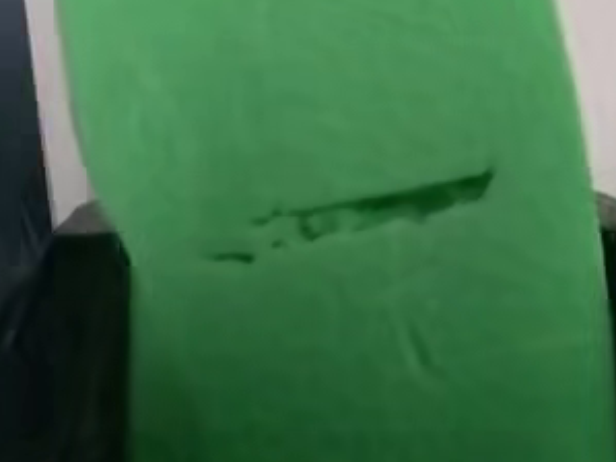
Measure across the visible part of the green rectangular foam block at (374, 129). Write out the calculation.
Real size ≈ 4.4 cm
Edge pixels: (85, 164), (578, 105)
Size in pixels = √((578 − 85)² + (164 − 105)²) = 497 px
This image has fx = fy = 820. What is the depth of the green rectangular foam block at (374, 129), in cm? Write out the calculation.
Depth = focal length × real size ÷ size in pixels = 820 × 4.4 ÷ 497 = 7.3 cm
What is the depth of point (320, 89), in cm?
6.8
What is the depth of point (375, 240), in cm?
6.6
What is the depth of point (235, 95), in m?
0.069
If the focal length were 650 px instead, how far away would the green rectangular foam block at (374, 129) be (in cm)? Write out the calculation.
Depth = focal length × real size ÷ size in pixels = 650 × 4.4 ÷ 497 = 5.8 cm
